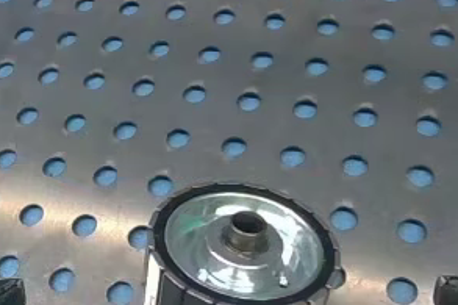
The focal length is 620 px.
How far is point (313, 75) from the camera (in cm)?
20.5
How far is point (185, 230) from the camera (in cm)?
14.7
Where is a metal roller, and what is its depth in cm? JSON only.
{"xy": [241, 261], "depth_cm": 14.1}
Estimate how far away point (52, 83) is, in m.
0.22
